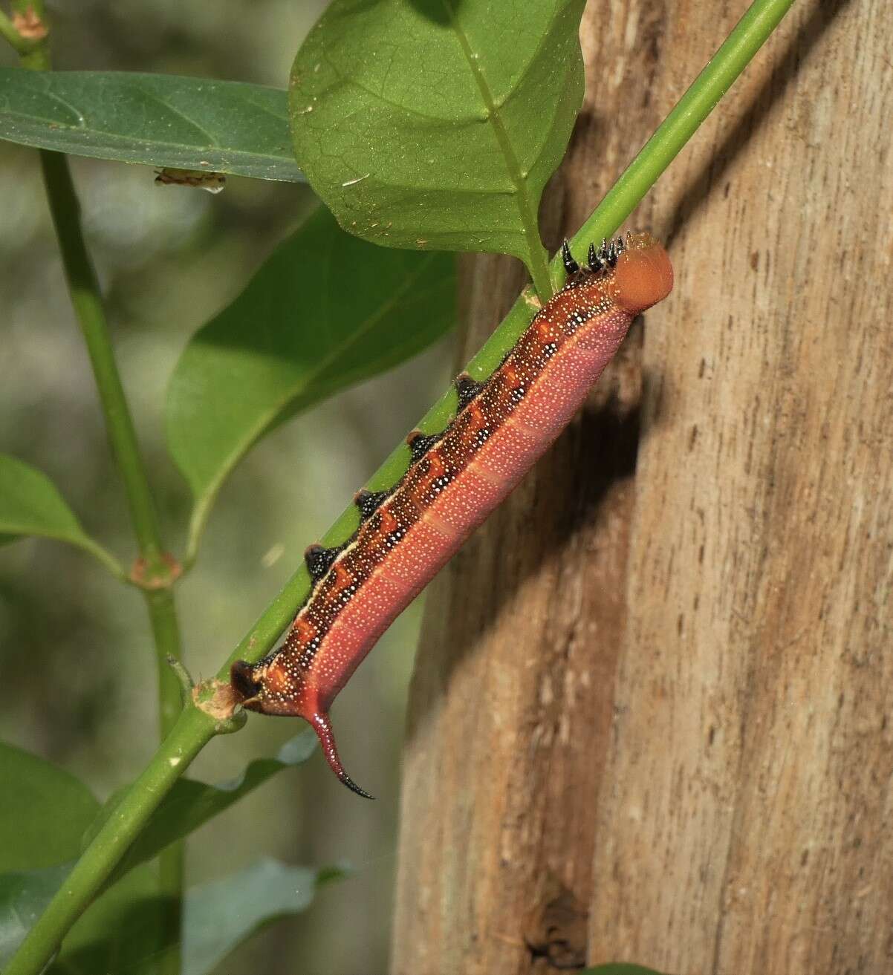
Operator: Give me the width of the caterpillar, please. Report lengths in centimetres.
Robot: 1.0 cm.
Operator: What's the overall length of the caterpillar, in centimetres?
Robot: 6.4 cm.
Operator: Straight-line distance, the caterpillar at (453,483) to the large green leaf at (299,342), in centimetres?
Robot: 4.2 cm.
